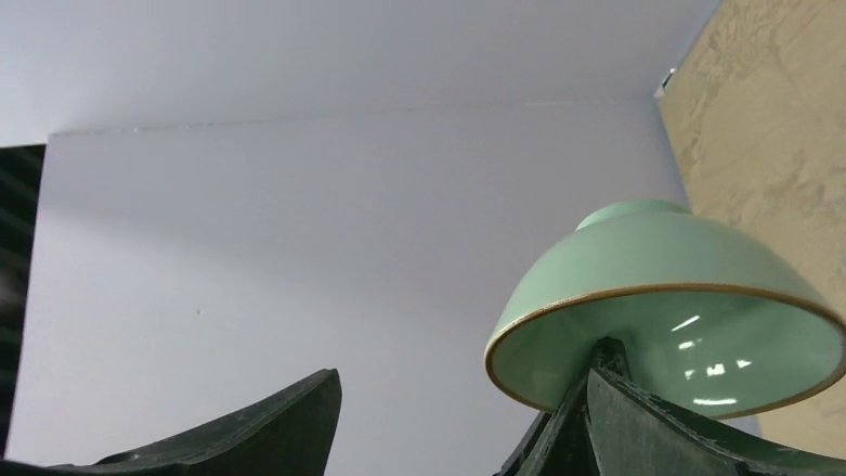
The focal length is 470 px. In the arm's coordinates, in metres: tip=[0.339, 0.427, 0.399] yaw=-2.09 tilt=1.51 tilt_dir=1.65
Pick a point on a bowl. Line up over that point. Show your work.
Bowl: at (672, 309)
Going straight down, the gripper lands at: (833, 350)
Gap right in the image ≈ -0.024 m
Gap up in the image ≈ -0.051 m (measured parallel to the ground, though from here the point appears above the landing spot)
Image right, in the arm's axes = (cos(yaw), sin(yaw)) = (cos(-2.09), sin(-2.09)) = (-0.496, -0.868)
Image up, in the arm's axes = (-sin(yaw), cos(yaw)) = (0.868, -0.496)
Move = gap right * image right + gap up * image up = -0.024 * (-0.496, -0.868) + (-0.051) * (0.868, -0.496) = (-0.032, 0.046) m
Target = tip + move = (0.339, 0.427) + (-0.032, 0.046) = (0.307, 0.473) m
Length of the move = sqrt((-0.032)^2 + 0.046^2) = 0.056 m
Lined up before the move (within 0.02 m)? 0.056 >= 0.02, so no
